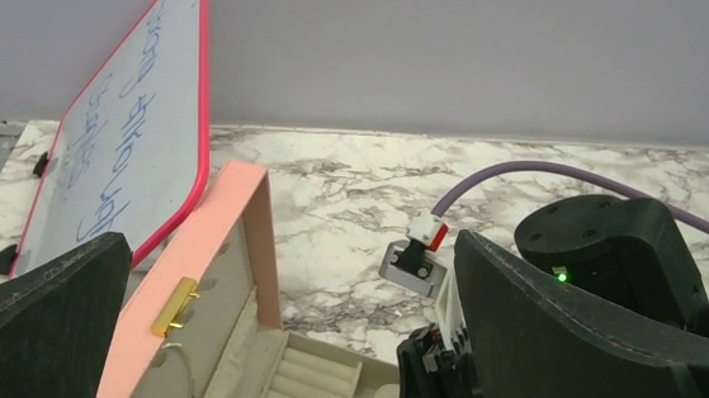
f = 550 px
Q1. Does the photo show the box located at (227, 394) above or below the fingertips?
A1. below

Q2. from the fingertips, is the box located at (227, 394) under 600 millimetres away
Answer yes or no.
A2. yes

